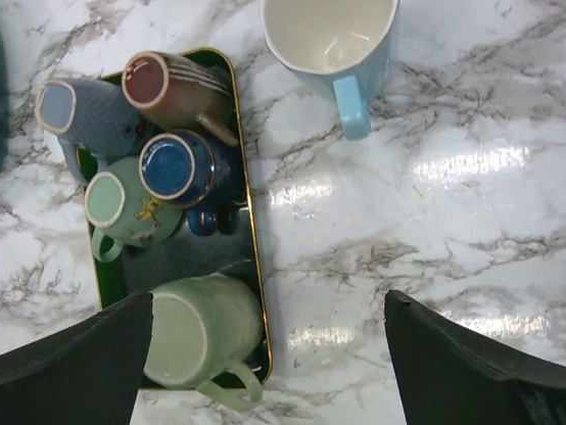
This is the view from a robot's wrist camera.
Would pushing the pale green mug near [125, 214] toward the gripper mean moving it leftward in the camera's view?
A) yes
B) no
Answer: B) no
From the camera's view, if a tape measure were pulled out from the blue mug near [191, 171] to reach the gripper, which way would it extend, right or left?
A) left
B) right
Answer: B) right
